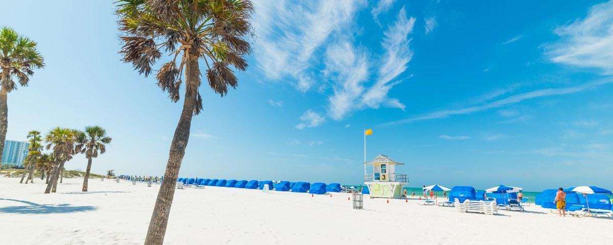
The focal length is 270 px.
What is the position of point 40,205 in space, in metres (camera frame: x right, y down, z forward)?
(-13.84, 4.32, 14.05)

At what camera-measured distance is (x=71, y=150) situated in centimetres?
2650

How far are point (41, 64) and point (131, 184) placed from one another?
116 ft

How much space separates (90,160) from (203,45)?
28435mm

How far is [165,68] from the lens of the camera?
865cm

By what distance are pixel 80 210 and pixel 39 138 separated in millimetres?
41030

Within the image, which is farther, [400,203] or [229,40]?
[400,203]

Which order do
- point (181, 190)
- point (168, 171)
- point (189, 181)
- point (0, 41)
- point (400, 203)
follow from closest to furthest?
point (168, 171) < point (0, 41) < point (400, 203) < point (181, 190) < point (189, 181)

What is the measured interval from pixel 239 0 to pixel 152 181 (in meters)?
61.0

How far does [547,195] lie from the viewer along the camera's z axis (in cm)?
2358

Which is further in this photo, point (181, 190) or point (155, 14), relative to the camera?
point (181, 190)

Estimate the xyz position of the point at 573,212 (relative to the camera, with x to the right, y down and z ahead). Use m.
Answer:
(17.78, 6.01, 17.98)

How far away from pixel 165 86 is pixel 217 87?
5.00 feet

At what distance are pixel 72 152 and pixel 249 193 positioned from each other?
18.2m

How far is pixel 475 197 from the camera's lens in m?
24.4

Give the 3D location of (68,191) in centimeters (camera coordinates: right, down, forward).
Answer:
(-2187, 637, 2483)

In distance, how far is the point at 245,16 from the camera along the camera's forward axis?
734 centimetres

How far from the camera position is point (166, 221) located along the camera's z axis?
579cm

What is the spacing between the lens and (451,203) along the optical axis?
2241 centimetres

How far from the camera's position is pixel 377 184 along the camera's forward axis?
30.8 metres

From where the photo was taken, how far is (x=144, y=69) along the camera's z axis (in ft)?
23.7

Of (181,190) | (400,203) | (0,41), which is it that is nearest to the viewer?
(0,41)

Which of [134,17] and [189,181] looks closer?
[134,17]
